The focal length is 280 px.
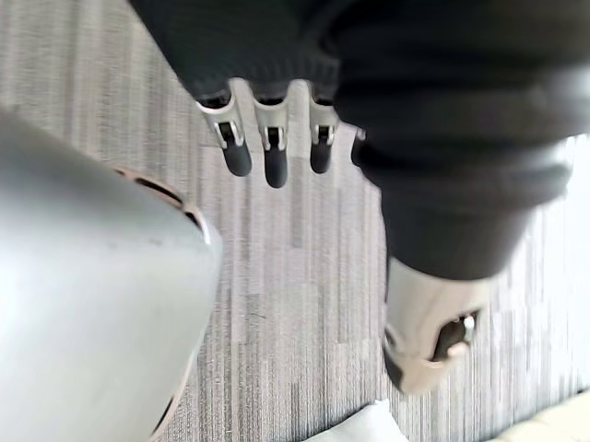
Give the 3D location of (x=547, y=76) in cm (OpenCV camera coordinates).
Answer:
(4.1, -2.6, 4.7)

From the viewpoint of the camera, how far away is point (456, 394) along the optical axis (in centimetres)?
86.5

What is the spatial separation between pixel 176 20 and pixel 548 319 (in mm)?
1482

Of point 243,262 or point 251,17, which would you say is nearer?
point 251,17

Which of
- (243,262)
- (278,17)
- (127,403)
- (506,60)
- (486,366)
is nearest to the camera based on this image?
(506,60)

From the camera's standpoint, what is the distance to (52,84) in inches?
17.56

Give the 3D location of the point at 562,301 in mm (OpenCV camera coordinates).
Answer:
(1065, 300, 1146)

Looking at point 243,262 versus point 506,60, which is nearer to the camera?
point 506,60

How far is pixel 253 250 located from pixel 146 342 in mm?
455

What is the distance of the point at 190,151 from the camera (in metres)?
0.532

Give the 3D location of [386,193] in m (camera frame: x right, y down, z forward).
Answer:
(0.021, -0.009, 0.069)

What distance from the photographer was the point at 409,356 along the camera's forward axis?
93 millimetres

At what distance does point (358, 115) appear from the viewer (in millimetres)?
60

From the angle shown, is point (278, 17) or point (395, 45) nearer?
point (395, 45)

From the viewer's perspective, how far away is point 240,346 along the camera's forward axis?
577 millimetres

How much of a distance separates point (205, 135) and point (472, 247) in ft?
1.841

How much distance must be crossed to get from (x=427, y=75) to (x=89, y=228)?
0.384 ft

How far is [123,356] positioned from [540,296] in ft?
4.537

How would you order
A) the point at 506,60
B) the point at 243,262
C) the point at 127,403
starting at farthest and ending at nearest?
1. the point at 243,262
2. the point at 127,403
3. the point at 506,60

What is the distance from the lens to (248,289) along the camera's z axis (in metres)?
0.585

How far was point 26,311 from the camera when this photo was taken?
0.085 m

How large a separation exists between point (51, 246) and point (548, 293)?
1.466 metres

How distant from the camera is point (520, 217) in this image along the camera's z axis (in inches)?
2.60
